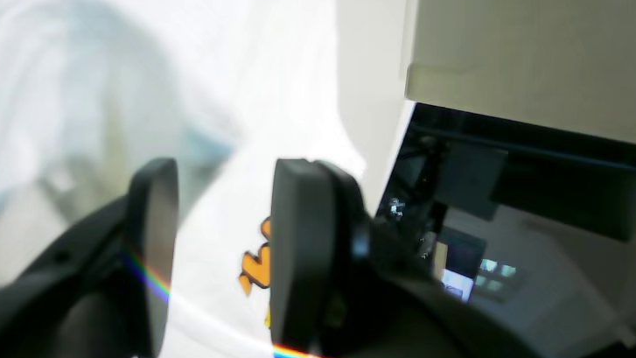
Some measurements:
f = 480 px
Q1. Depth comparison between the spot at pixel (82, 180) and the spot at pixel (562, 20): which is farther? Use a full sentence.
A1. Comparing the spot at pixel (82, 180) with the spot at pixel (562, 20), the object at greater depth is the spot at pixel (562, 20).

Q2. distance camera the spot at pixel (399, 326)
Use a full sentence.
A2. The distance between the lens and the spot at pixel (399, 326) is 8.0 centimeters.

Q3. I want to know how far the spot at pixel (256, 317) is from the spot at pixel (313, 59). Use a full sentence.
A3. The straight-line distance between the spot at pixel (256, 317) and the spot at pixel (313, 59) is 21.2 centimeters.

